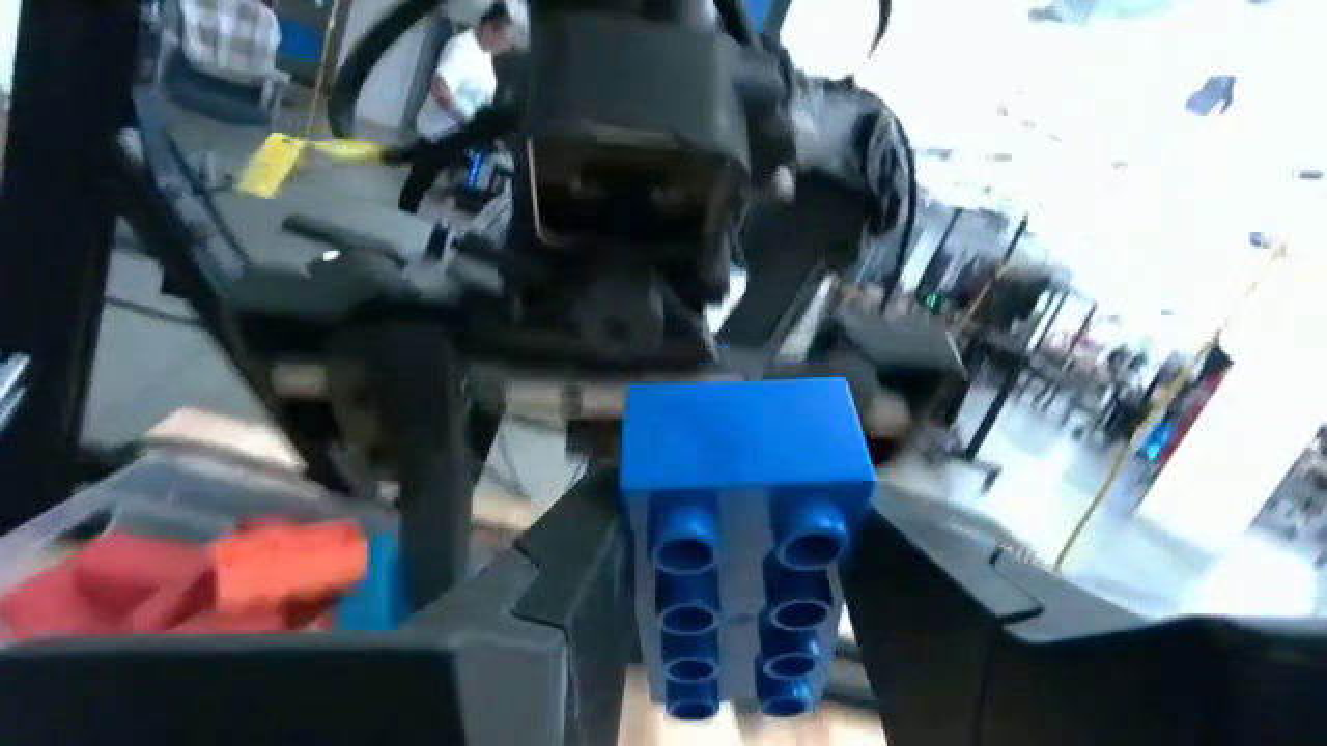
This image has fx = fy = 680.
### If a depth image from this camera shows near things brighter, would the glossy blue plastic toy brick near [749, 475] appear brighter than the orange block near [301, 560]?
yes

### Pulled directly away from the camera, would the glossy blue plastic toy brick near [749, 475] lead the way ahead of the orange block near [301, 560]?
no

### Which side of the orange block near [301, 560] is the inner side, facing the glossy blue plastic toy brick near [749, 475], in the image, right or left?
right

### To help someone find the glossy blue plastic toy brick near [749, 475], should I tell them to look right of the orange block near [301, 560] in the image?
yes

